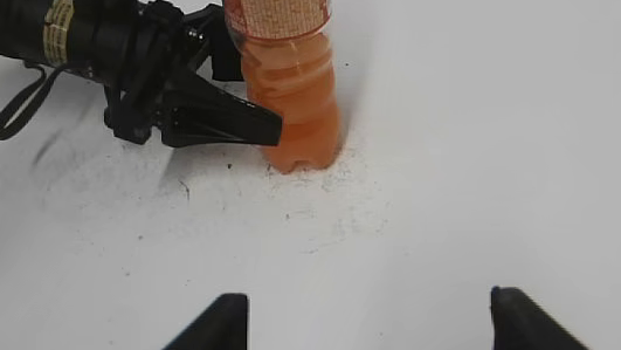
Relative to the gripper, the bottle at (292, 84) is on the left.
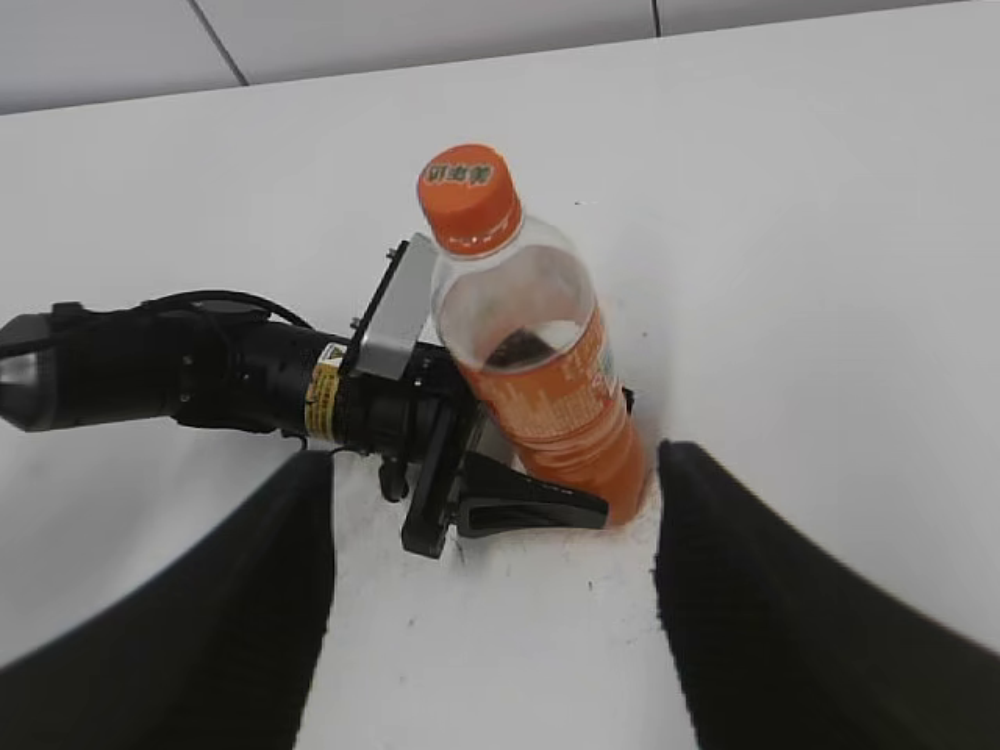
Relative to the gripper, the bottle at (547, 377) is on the right.
